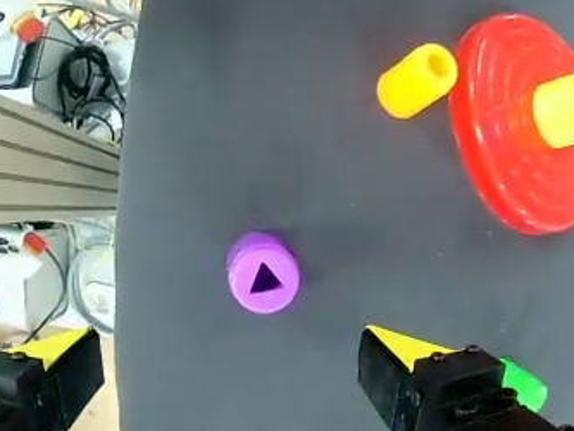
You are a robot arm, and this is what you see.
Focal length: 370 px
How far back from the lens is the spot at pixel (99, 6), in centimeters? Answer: Its depth is about 55.8 centimeters.
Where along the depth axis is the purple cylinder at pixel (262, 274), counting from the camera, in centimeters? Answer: About 16.0 centimeters.
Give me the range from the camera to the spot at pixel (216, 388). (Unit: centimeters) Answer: I'd say 21.1 centimeters.
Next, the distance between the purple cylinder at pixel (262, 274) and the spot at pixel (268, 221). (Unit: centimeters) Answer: roughly 5.7 centimeters
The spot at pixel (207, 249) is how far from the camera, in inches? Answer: That's 8.3 inches.
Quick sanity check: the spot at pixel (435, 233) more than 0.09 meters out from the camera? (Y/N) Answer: Y
